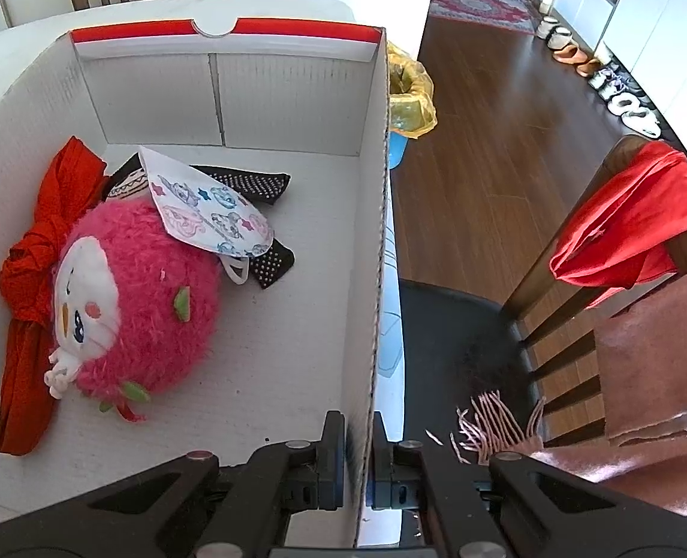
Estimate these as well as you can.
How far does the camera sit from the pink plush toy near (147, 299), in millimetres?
155 millimetres

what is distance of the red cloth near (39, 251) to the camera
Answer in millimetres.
192 millimetres

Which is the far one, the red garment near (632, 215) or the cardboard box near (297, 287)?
the red garment

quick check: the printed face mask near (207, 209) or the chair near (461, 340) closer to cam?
the printed face mask

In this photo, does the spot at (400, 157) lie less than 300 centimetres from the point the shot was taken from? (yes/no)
yes

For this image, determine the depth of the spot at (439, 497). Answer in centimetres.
6.8 centimetres

